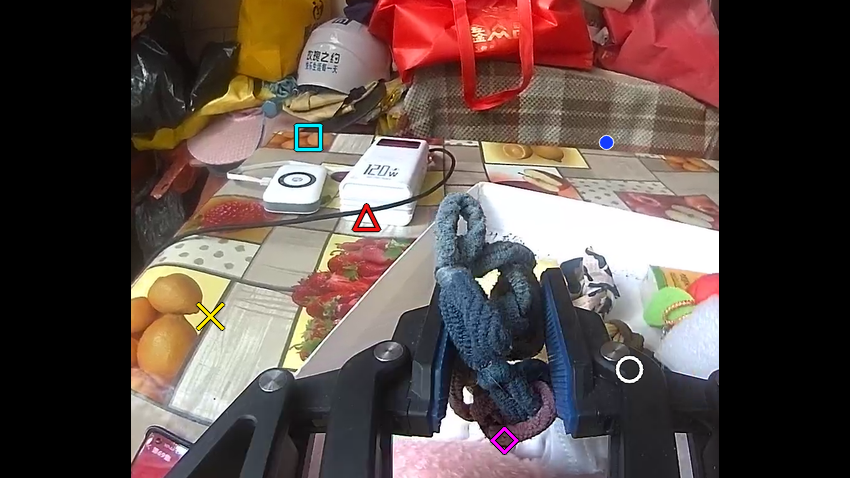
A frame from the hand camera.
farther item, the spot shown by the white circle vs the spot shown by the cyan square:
spot shown by the cyan square
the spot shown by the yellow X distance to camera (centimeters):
22
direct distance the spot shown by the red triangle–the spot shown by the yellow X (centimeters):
17
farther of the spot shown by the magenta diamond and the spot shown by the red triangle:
spot shown by the red triangle
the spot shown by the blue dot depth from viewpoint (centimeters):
67
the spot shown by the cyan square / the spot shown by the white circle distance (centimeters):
55
